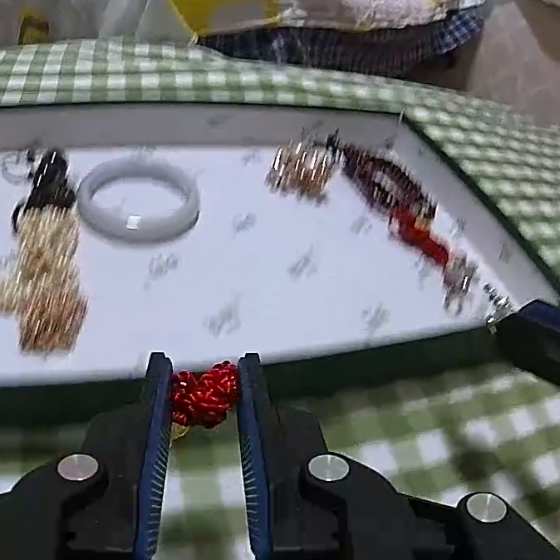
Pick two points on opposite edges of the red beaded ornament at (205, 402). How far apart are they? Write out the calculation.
True size ≈ 1.4 cm
Edges: (198, 371), (211, 427)
Apparent size = √((211 − 198)² + (427 − 371)²) = 57 px
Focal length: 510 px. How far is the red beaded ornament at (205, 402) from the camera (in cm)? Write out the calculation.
Distance = focal length × true size ÷ apparent size = 510 × 1.4 ÷ 57 = 12.5 cm
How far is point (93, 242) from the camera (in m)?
0.262
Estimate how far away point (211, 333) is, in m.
0.226
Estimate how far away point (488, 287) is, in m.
0.275
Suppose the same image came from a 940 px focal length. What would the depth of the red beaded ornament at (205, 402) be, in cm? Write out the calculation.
Distance = focal length × true size ÷ apparent size = 940 × 1.4 ÷ 57 = 23.1 cm
